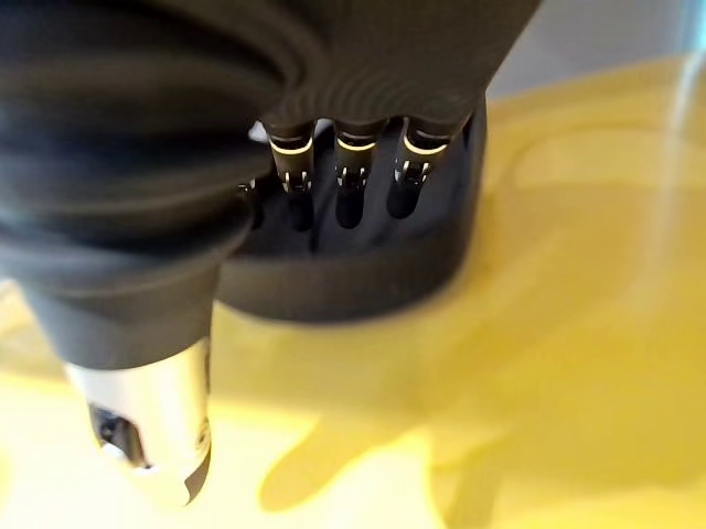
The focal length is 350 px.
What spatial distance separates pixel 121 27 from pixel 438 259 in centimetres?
16.0

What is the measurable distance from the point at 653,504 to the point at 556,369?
0.055 metres

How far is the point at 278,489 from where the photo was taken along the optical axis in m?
0.150

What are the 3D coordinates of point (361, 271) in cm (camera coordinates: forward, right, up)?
(16.7, 1.2, 0.5)

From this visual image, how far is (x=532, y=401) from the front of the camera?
5.93 inches

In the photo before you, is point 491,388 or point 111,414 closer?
point 111,414

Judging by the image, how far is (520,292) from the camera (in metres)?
0.183

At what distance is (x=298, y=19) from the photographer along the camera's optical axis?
0.051 meters

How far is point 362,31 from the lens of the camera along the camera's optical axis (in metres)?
0.059

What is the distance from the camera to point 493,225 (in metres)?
0.215

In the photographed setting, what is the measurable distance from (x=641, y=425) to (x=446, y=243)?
4.22 inches

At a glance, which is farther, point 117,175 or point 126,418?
point 126,418

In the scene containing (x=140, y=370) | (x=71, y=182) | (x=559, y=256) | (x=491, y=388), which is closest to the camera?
(x=71, y=182)

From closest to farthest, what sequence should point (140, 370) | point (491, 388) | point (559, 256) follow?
point (140, 370) → point (491, 388) → point (559, 256)

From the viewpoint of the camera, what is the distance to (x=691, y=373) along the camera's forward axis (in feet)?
0.468

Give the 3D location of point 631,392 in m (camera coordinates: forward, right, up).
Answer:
(0.144, 0.122, -0.046)

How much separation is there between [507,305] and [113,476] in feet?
0.703

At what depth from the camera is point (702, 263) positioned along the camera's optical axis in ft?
0.556

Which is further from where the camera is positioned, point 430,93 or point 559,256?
point 559,256

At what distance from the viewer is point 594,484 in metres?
0.129

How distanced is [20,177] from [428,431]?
157 mm

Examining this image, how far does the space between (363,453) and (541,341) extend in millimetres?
98

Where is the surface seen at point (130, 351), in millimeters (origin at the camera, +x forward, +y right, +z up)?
(66, -39, -13)
